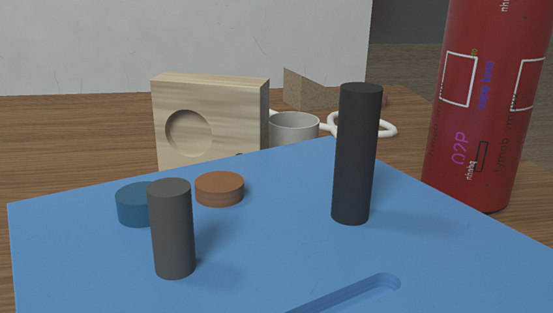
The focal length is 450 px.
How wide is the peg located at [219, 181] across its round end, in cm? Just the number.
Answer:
2.4
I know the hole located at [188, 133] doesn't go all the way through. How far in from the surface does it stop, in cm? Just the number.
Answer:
0.6
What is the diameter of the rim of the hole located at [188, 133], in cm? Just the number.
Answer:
3.2
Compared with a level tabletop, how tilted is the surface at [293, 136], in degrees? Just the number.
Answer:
89
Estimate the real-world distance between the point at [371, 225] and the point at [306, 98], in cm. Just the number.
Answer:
26.5
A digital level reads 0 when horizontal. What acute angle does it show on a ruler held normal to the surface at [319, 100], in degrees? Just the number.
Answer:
0
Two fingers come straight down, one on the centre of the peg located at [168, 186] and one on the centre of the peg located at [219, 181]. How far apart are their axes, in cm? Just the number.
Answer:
5.7
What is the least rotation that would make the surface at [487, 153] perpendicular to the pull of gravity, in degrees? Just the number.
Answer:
90
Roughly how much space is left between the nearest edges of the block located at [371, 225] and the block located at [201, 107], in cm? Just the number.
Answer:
0.7
